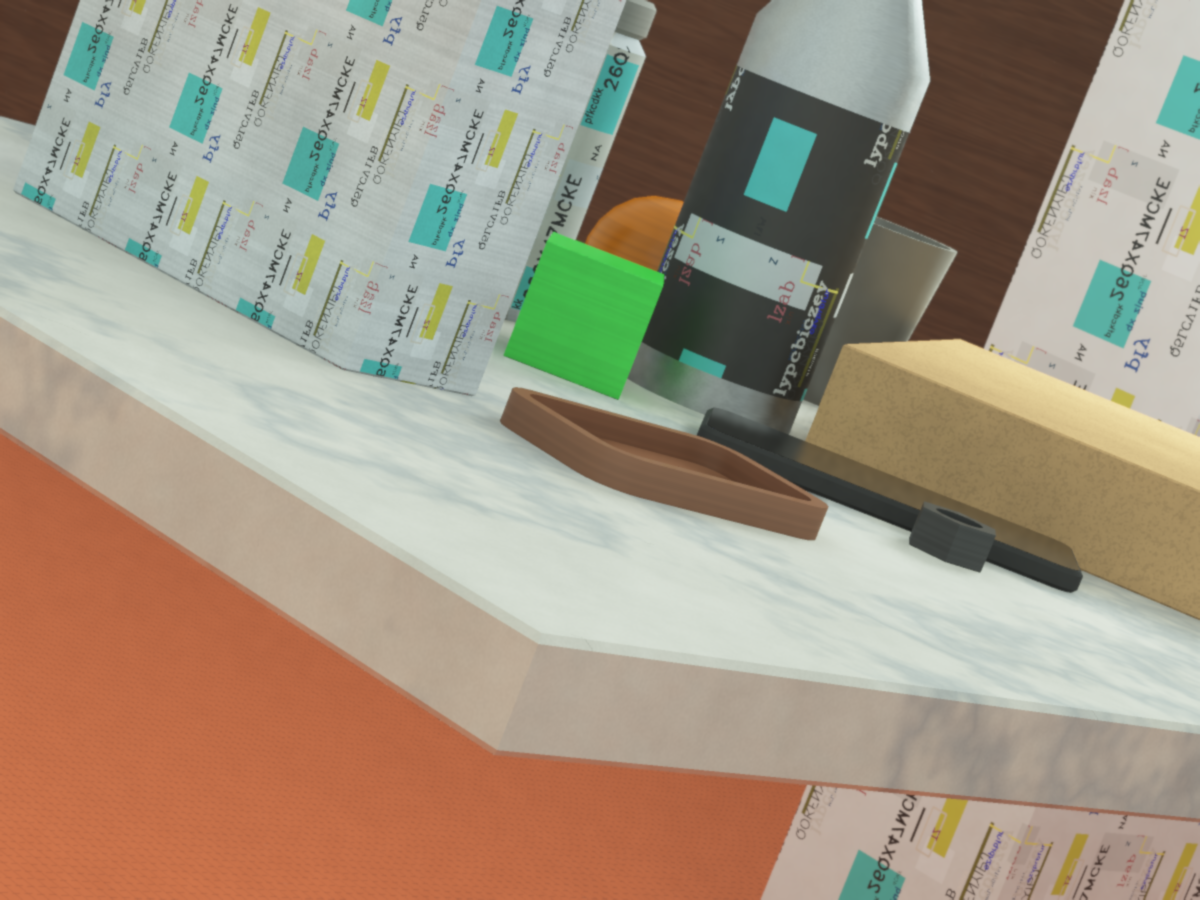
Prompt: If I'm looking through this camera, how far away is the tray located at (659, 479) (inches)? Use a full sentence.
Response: From the lens, the tray located at (659, 479) is about 37.4 inches away.

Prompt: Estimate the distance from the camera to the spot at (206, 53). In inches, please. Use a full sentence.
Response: The spot at (206, 53) appears at a camera distance of 40.3 inches.

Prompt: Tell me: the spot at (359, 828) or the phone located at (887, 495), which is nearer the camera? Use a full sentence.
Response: In the depth comparison of the spot at (359, 828) and the phone located at (887, 495), the closer one is the phone located at (887, 495).

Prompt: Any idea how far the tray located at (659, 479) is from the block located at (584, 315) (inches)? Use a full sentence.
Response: The tray located at (659, 479) and the block located at (584, 315) are 7.7 inches apart.

